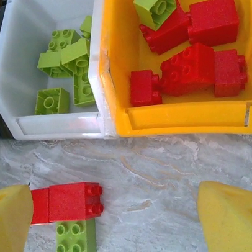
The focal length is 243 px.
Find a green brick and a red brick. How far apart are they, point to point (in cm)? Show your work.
Green brick: pixel (75, 236), depth ≈ 21.8 cm
Red brick: pixel (67, 201), depth ≈ 21.9 cm
Difference across the image ≈ 3.3 cm
Depth difference = 21.9 - 21.8 = 0.1 cm
Distance = √(difference across the image² + depth difference²) = √(3.3² + 0.1²) = 3.3 cm
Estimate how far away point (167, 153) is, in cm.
23.0
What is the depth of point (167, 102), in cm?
23.8
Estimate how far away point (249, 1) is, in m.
0.168
